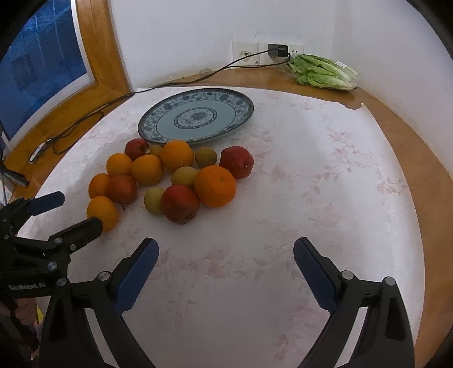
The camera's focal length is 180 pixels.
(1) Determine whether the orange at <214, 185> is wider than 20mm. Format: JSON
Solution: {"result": true}
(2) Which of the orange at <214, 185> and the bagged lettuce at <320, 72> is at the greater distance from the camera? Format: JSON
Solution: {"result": "bagged lettuce"}
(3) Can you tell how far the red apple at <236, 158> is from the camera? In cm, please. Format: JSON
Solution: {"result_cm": 15}
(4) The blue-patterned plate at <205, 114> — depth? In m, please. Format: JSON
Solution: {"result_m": 0.25}
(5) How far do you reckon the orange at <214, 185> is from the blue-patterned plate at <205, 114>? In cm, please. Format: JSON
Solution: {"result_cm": 16}
